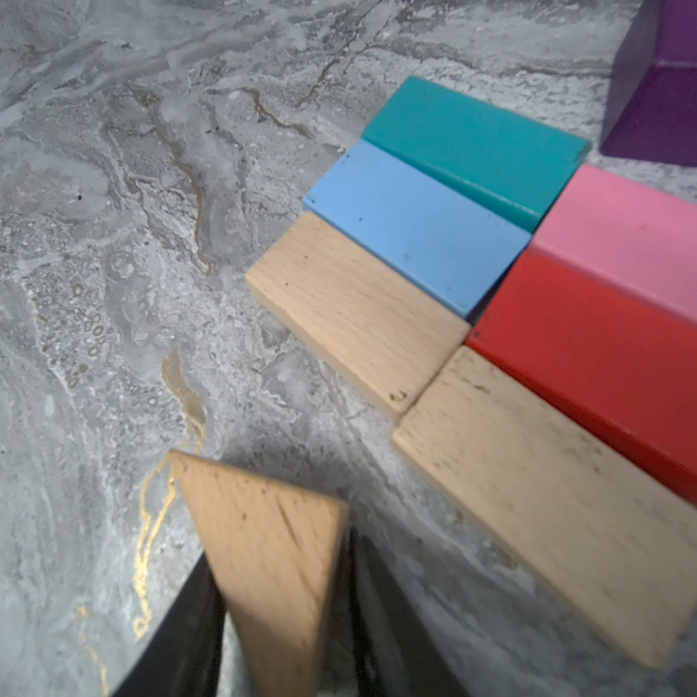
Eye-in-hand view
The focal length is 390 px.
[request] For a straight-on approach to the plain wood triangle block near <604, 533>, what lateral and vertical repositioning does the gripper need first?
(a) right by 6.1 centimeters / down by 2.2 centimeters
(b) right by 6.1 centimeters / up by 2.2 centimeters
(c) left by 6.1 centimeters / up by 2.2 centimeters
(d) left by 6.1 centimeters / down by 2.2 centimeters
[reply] b
